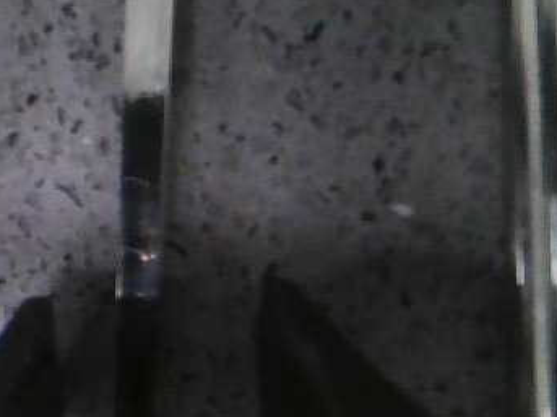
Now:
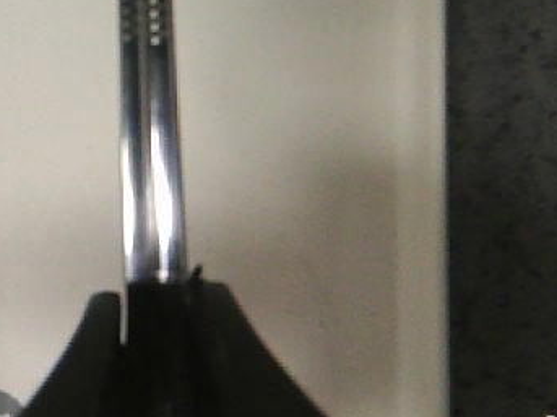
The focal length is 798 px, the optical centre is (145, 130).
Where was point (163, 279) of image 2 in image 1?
moved
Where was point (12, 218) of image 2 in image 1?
out of view
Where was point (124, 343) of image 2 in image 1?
on the gripper
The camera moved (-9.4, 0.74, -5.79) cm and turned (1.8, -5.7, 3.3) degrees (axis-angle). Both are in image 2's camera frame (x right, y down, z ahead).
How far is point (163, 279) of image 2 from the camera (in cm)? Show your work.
Same point in image 1: it moved, so can't triangulate
Depth by eye ≈ 11.1 cm
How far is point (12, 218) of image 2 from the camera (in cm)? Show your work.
Same point in image 1: out of view, so can't triangulate
Depth by eye ≈ 20.4 cm
